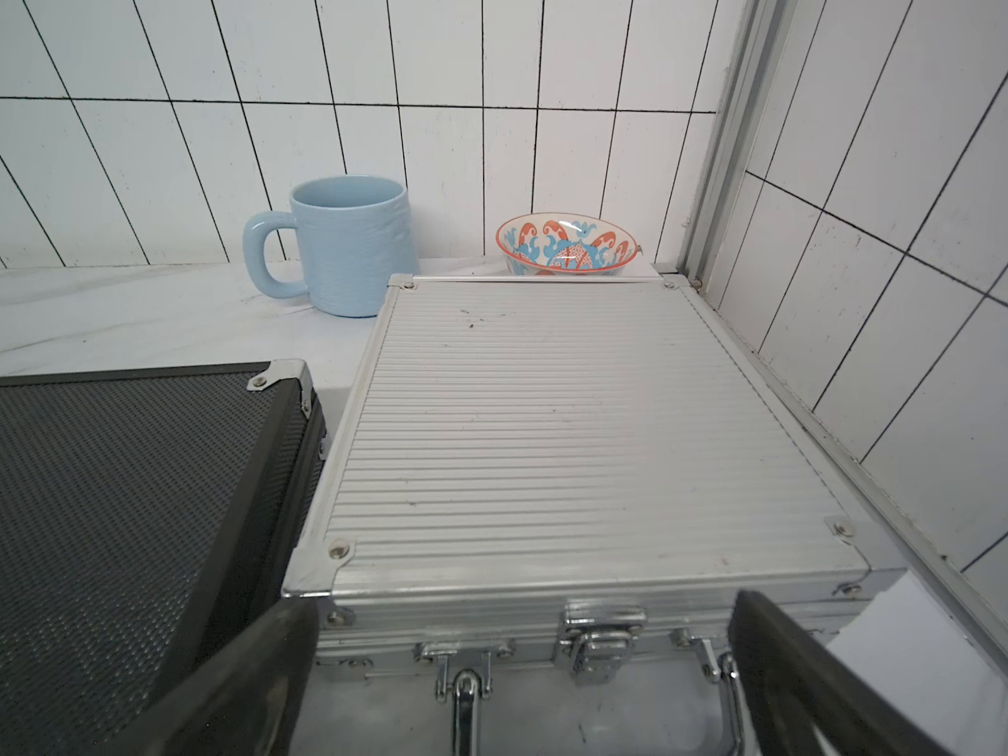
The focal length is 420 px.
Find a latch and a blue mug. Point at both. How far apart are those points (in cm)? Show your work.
Latch: at (596, 636), depth ≈ 14.3 cm
Blue mug: at (349, 216), depth ≈ 31.7 cm
Difference in the image plane ≈ 24.8 cm
Depth difference = 31.7 − 14.3 = 17.4 cm
Total distance = √(difference in the image plane² + depth difference²) = √(24.8² + 17.4²) = 30.3 cm
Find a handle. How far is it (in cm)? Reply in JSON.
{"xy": [265, 222], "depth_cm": 31.9}
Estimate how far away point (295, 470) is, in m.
0.184
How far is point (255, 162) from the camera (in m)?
0.402
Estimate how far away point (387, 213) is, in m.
0.331
